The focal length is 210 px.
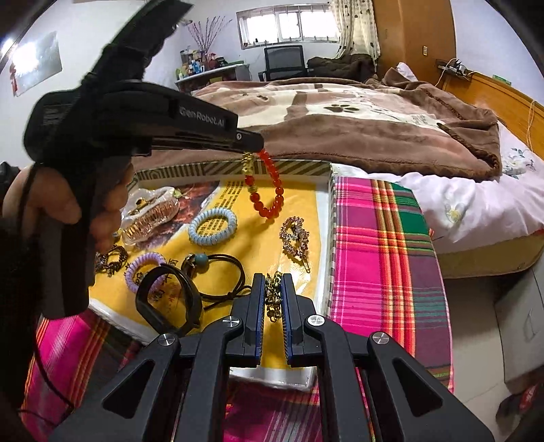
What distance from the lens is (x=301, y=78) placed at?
1.228 m

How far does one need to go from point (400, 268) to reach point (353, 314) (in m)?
0.065

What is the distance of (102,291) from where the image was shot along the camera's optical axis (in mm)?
179

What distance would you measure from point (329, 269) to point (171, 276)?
146 millimetres

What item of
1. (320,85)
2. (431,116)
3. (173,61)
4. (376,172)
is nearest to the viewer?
(376,172)

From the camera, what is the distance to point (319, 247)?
0.627 ft

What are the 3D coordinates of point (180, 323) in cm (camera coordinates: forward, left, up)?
(15.2, 7.5, -8.0)

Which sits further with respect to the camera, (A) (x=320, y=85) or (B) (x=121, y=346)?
(A) (x=320, y=85)

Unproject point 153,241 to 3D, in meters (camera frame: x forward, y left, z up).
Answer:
(0.223, 0.139, -0.016)

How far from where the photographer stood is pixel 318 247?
191mm

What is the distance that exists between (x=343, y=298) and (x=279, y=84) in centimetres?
155.3

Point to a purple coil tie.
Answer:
[145, 272]

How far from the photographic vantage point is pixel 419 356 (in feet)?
0.346

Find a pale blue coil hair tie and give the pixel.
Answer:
(213, 226)

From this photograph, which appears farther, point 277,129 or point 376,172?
point 277,129

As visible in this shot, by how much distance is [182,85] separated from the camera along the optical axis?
5.875ft

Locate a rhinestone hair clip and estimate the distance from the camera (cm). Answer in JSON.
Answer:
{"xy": [295, 238], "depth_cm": 19.4}

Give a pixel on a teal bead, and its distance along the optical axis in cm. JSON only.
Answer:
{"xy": [201, 260], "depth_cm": 18.3}

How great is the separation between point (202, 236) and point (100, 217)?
0.393 feet

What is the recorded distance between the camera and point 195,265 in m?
0.183

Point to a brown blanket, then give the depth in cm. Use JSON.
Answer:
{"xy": [340, 126], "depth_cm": 53.3}

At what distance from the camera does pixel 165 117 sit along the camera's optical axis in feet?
0.241

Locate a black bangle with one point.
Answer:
(168, 303)
